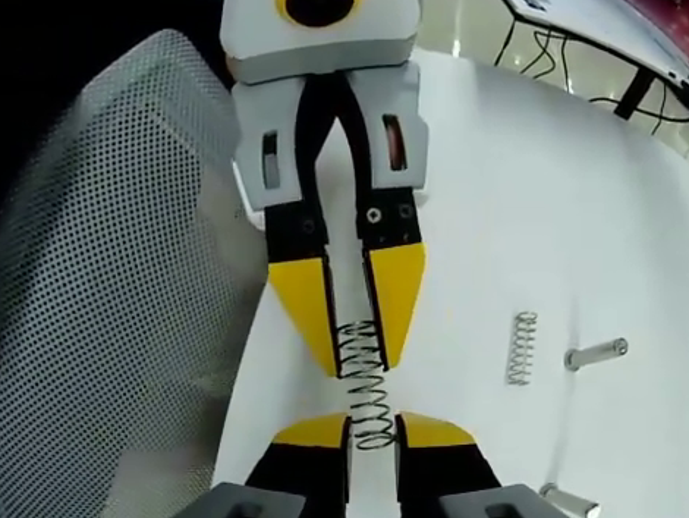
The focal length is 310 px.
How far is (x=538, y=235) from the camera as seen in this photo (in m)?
0.221

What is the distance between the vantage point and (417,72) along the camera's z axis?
11.8cm

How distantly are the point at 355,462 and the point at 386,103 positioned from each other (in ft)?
0.644

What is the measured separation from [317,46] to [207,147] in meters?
0.136

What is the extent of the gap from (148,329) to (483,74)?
456mm

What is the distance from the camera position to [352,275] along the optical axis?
218mm

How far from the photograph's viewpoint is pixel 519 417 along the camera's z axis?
0.535 feet

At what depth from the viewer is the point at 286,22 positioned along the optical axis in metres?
0.085

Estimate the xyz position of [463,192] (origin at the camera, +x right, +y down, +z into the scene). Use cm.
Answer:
(9.9, -5.7, 24.3)

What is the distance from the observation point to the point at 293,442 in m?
0.084

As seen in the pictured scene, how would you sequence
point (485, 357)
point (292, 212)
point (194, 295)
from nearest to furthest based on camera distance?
1. point (292, 212)
2. point (485, 357)
3. point (194, 295)

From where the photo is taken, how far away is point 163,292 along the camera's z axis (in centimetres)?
18.8

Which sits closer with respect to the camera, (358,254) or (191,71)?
(191,71)

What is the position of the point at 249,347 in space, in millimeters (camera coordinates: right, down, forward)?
(-66, 60, 202)

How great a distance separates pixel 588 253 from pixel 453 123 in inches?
7.15

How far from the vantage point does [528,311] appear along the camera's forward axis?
0.639 ft

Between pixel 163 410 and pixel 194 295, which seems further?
pixel 194 295

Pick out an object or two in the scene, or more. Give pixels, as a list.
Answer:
- spring [365,371]
